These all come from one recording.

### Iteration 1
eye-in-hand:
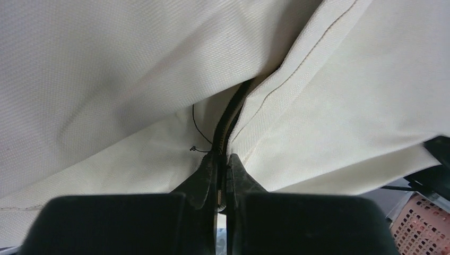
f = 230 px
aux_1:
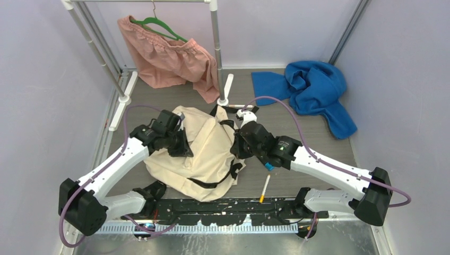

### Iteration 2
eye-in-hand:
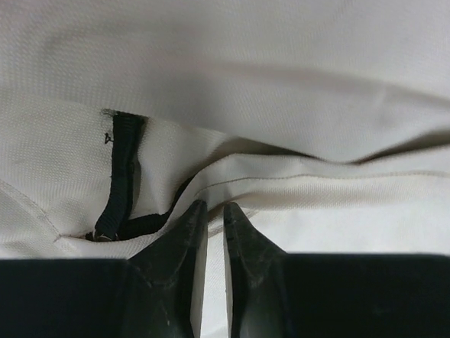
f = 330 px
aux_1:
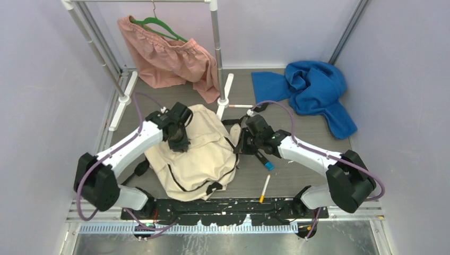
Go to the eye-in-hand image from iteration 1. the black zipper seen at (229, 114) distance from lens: 5.2 inches
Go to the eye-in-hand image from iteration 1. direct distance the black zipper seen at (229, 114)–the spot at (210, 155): 1.0 inches

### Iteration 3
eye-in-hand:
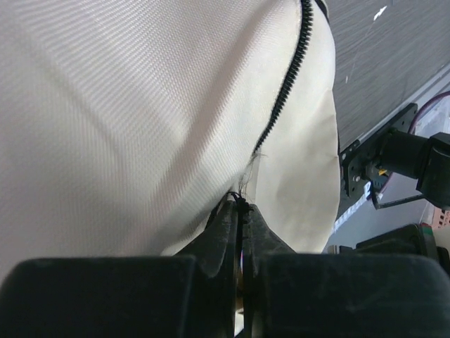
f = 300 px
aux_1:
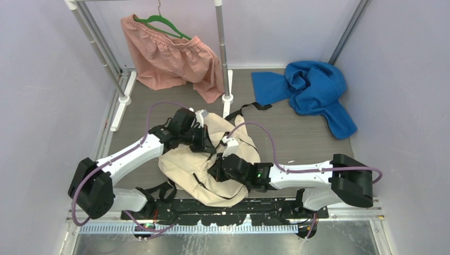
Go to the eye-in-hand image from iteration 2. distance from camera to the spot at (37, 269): 1.3 inches
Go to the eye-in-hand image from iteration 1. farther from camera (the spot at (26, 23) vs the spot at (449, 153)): The spot at (449, 153)
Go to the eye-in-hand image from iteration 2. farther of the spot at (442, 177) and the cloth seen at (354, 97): The spot at (442, 177)
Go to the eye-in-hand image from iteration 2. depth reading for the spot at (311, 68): 5.3 inches
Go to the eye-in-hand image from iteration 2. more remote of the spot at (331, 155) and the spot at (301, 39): The spot at (331, 155)
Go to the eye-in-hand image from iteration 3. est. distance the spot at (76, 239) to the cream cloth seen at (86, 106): 2.9 inches
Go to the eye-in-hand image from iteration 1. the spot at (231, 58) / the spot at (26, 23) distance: 3.2 inches
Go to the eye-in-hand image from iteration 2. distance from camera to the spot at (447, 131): 6.5 inches
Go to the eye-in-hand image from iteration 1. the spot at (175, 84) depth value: 4.4 inches
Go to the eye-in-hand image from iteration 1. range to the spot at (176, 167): 6.0 inches
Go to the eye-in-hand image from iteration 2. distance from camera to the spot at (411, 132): 6.2 inches
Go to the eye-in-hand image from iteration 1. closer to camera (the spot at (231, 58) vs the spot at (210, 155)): The spot at (231, 58)
